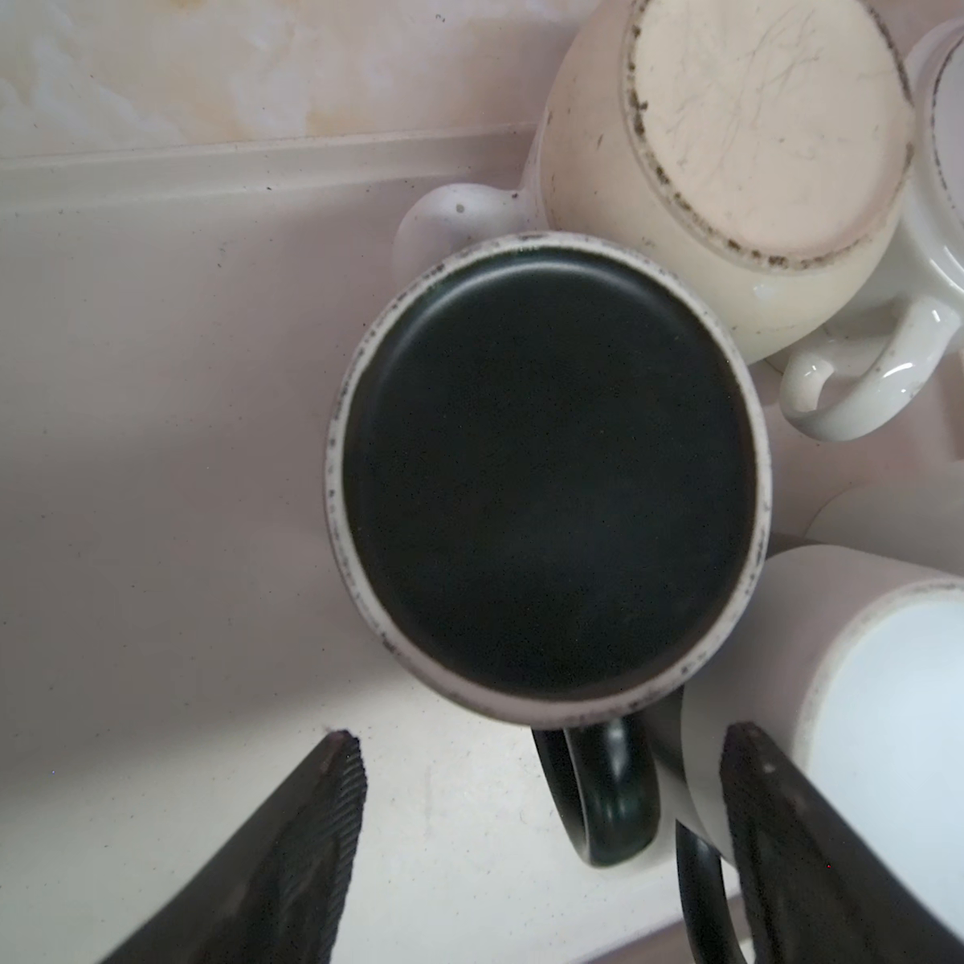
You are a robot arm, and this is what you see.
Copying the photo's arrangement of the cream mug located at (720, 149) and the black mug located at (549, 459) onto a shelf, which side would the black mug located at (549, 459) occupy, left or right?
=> left
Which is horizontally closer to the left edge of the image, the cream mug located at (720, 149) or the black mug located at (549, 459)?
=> the black mug
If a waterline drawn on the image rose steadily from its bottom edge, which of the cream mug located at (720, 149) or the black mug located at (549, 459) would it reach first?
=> the black mug
